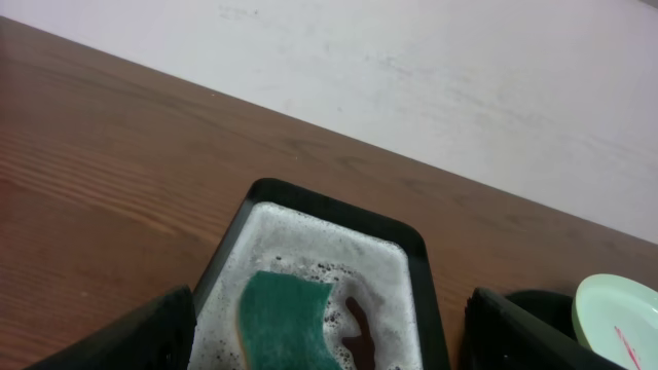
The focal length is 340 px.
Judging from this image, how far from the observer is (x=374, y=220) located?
363 mm

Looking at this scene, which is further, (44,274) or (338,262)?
(338,262)

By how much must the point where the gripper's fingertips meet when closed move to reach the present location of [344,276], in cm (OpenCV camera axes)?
(1.3, 5.2, 21.7)

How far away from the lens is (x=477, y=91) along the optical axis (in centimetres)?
56.0

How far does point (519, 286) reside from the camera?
41.4cm

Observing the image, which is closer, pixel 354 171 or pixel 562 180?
pixel 354 171

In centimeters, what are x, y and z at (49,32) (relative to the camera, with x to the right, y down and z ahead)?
(-45.1, -24.5, 52.9)

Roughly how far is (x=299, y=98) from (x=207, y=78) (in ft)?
0.524

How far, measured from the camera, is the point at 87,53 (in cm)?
51.3

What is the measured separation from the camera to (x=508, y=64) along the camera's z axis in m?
0.534

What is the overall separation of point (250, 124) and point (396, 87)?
9.76 inches

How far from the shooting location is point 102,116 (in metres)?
0.400

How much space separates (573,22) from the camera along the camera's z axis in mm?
501

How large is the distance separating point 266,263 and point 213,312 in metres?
0.065

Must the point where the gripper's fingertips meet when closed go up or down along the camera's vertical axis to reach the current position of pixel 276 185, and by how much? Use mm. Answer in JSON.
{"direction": "up", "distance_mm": 34}

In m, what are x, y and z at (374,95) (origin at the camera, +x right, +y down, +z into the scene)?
(0.073, -0.154, 0.568)

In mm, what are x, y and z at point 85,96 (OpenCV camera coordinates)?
(-314, -114, 422)

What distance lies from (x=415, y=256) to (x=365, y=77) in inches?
12.61

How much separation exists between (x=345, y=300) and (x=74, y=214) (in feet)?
0.795

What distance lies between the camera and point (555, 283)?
1.472ft

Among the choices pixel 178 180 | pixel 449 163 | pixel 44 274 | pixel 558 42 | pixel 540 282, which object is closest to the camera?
pixel 44 274

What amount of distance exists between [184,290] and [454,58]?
55.2 centimetres

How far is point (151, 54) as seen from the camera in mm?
550

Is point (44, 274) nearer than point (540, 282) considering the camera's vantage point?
Yes

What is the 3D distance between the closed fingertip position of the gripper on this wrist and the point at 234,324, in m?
0.171

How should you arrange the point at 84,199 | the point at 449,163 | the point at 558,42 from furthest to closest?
the point at 449,163, the point at 558,42, the point at 84,199

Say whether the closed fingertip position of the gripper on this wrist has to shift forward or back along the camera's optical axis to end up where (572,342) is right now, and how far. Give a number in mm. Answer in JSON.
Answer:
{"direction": "back", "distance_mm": 32}
